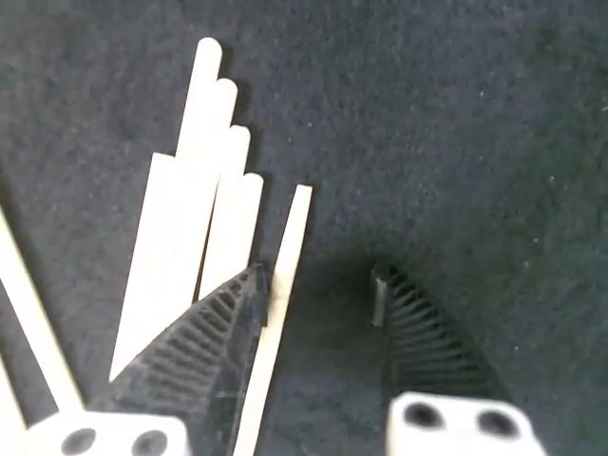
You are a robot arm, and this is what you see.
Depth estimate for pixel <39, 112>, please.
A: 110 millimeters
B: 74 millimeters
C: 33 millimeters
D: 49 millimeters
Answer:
A
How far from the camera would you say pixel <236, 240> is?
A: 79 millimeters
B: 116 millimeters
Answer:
B
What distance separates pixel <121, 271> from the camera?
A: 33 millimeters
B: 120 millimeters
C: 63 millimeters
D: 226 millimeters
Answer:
B
